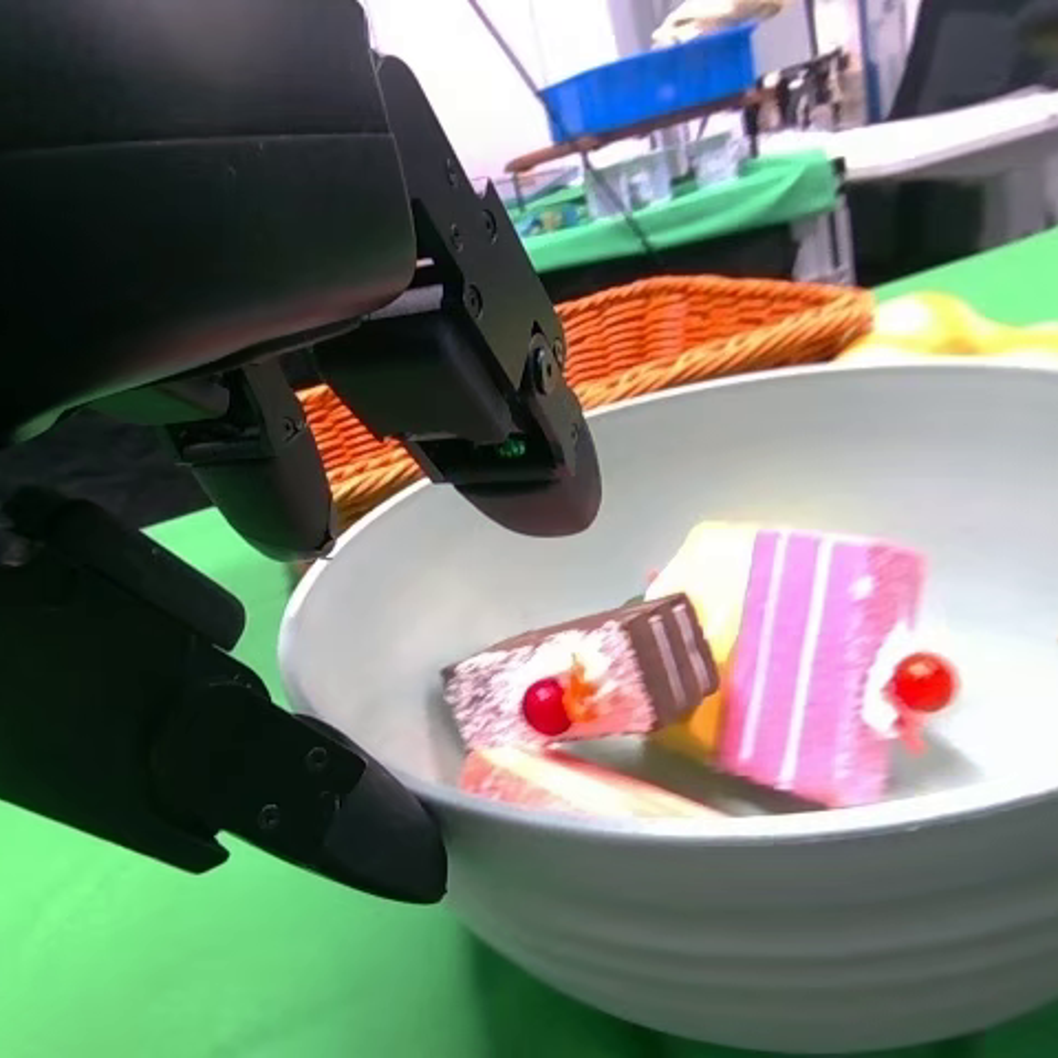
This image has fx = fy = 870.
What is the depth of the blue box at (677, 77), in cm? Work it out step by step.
True span ≈ 25.3 cm
Edge pixels: (550, 115), (753, 55)
Span in the image = √((753 − 550)² + (115 − 55)²) = 212 px
Depth = focal length × true span ÷ span in the image = 870 × 25.3 ÷ 212 = 103.8 cm
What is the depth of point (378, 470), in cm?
32.4
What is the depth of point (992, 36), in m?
1.722
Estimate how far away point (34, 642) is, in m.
0.095
